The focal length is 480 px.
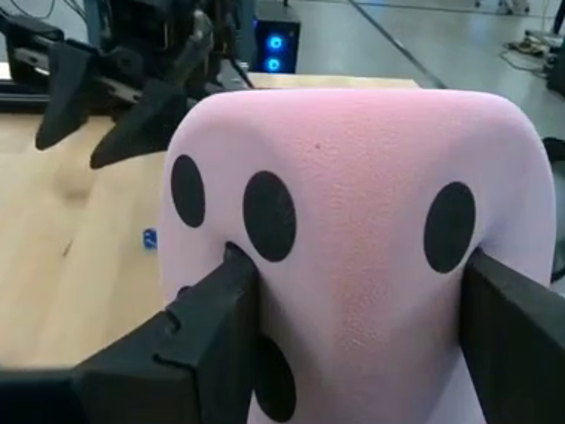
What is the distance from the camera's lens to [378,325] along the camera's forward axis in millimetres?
84

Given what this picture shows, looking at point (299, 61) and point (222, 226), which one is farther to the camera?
point (299, 61)

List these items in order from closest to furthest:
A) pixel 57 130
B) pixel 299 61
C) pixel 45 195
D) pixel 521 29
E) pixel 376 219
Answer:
pixel 376 219 → pixel 57 130 → pixel 45 195 → pixel 299 61 → pixel 521 29

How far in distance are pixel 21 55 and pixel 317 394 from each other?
376mm

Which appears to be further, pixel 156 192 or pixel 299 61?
pixel 299 61

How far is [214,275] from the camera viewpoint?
0.089 m

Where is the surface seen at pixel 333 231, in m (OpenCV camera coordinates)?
(0.009, 0.003, 0.082)

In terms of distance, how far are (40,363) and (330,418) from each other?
1.121 feet

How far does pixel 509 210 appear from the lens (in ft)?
0.322

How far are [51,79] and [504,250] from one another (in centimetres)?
34.1

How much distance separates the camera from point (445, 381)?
0.309 feet

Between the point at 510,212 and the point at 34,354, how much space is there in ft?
1.228

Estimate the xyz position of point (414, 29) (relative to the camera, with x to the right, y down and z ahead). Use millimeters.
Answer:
(1171, -1627, 4150)

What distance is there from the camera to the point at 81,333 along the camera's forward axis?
391 millimetres

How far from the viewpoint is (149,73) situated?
1.182 feet

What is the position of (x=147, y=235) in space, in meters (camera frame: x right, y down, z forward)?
(-0.128, 0.022, 0.474)

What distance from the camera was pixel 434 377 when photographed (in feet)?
0.303

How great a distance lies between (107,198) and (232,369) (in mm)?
491

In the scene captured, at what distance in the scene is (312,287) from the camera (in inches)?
3.36

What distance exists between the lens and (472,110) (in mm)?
90

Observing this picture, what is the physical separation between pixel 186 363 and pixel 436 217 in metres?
0.049

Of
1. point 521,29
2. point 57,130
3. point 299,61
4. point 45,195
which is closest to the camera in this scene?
point 57,130

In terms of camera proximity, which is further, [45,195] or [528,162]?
[45,195]
